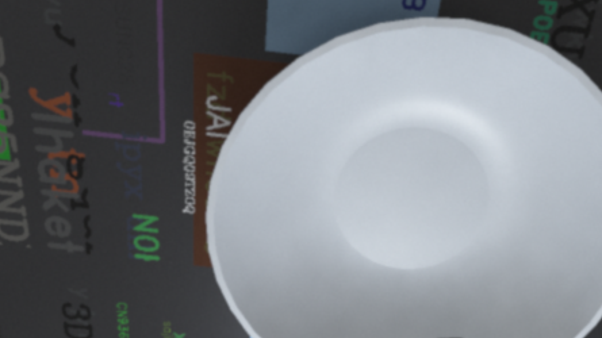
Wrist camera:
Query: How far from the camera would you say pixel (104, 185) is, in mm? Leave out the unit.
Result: 265
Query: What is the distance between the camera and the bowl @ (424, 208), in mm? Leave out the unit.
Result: 248
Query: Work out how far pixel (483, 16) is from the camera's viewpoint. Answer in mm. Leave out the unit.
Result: 220
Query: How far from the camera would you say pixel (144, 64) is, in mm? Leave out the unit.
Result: 242
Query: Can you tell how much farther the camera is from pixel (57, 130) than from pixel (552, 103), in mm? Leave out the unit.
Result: 54
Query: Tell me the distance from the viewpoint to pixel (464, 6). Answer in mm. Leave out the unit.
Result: 219
